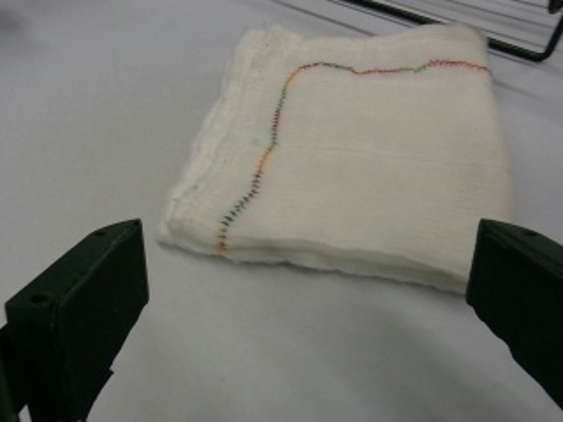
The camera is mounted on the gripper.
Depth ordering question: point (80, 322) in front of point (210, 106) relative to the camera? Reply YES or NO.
YES

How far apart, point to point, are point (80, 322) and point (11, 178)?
Approx. 196 millimeters

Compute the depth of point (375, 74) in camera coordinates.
Approx. 194 millimeters

